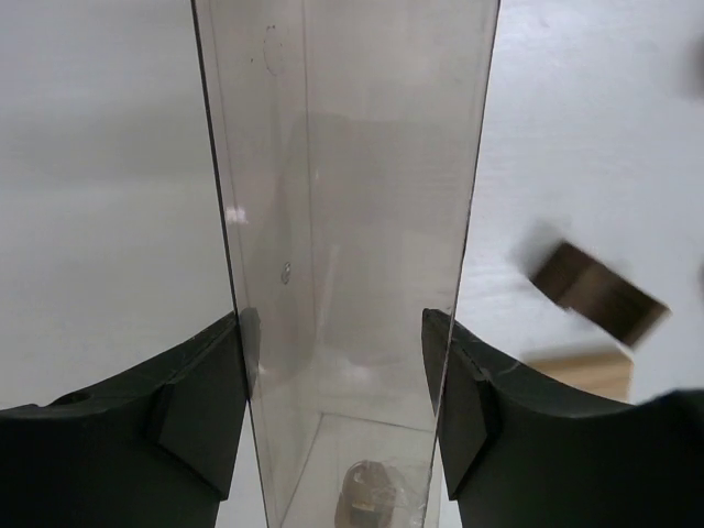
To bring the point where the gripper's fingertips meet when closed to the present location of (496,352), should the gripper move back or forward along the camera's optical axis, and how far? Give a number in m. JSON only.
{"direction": "back", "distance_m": 0.049}

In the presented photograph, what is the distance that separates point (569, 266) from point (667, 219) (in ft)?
0.238

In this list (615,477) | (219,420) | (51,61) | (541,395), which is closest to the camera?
(615,477)

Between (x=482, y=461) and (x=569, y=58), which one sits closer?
(x=482, y=461)

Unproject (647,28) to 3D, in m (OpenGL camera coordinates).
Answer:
(0.139, 0.115, -0.203)

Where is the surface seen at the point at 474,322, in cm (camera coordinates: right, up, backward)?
(7.1, -3.1, -25.6)

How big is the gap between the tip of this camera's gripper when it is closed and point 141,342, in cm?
13.9

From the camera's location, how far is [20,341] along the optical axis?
0.730 feet

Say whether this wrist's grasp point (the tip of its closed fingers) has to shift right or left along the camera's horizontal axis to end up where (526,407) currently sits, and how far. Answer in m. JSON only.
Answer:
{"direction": "right", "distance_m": 0.031}

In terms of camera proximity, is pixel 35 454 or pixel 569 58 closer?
pixel 35 454

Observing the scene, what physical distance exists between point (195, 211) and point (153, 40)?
7.5cm

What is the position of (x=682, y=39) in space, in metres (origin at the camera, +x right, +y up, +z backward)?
(0.159, 0.112, -0.207)

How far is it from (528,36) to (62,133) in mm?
215

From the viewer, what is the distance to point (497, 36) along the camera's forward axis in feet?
0.641

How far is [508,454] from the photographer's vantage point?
0.069 meters

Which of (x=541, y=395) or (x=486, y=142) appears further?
(x=486, y=142)

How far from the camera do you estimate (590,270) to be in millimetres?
235

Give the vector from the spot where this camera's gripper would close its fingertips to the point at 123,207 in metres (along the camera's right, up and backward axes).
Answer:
(-0.104, 0.046, -0.053)

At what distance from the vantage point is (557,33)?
0.198 metres

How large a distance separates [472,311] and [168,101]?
191 mm

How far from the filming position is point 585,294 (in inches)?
9.39

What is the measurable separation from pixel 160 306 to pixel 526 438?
0.680 ft

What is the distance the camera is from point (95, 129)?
0.188 m

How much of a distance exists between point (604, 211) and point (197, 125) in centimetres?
21.7

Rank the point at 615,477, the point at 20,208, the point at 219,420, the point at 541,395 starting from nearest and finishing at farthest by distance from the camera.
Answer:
1. the point at 615,477
2. the point at 541,395
3. the point at 219,420
4. the point at 20,208

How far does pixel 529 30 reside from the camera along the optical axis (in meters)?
0.196

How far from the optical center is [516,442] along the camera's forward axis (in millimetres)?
66
